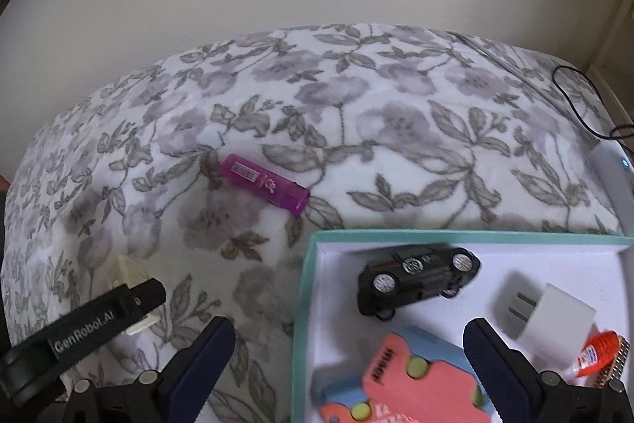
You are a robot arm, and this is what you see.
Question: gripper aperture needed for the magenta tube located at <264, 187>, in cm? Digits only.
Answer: 2.0

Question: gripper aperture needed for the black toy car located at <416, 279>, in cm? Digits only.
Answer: 3.3

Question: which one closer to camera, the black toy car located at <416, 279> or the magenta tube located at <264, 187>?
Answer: black toy car

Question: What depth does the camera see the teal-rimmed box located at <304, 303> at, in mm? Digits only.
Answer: 143

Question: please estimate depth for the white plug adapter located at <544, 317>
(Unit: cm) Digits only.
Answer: 12.8

